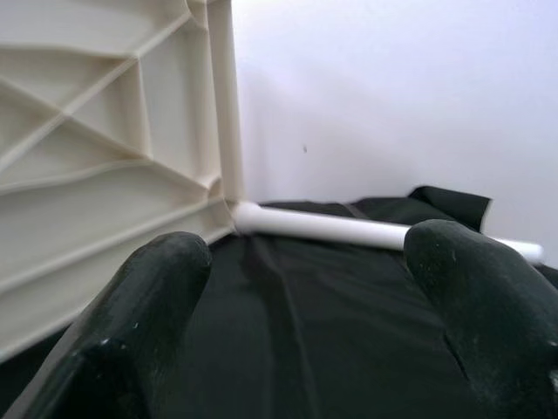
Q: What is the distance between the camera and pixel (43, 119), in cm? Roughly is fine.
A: 27 centimetres, roughly.
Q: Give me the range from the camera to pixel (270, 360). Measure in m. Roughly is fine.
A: Its depth is about 0.27 metres.
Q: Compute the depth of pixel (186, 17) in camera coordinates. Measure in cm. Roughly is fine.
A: Roughly 36 centimetres.
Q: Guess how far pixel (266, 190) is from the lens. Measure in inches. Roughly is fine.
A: 24 inches from the camera.
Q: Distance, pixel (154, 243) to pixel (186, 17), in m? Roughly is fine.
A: I'd say 0.35 metres.
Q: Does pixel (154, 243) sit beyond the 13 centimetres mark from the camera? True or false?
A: false
